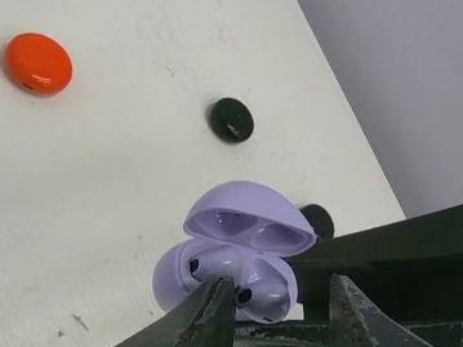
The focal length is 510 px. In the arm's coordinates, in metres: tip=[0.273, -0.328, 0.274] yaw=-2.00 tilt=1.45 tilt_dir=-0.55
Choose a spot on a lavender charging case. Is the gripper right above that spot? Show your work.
Lavender charging case: pixel (243, 226)
Going straight down, the gripper lands at: (245, 299)
Gap right in the picture ≈ -0.008 m
Gap up in the picture ≈ 0.020 m
Picture right, in the arm's axes = (cos(yaw), sin(yaw)) = (cos(-2.00), sin(-2.00)) = (-0.416, -0.909)
Picture up, in the arm's axes = (-sin(yaw), cos(yaw)) = (0.909, -0.416)
Move = gap right × picture right + gap up × picture up = -0.008 × (-0.416, -0.909) + 0.020 × (0.909, -0.416) = (0.022, -0.001) m
New position = tip + move = (0.273, -0.328) + (0.022, -0.001) = (0.295, -0.329) m
Distance to move = √(0.022² + (-0.001)²) = 0.022 m
Lined up (within 0.02 m)? 0.022 ≥ 0.02, so no
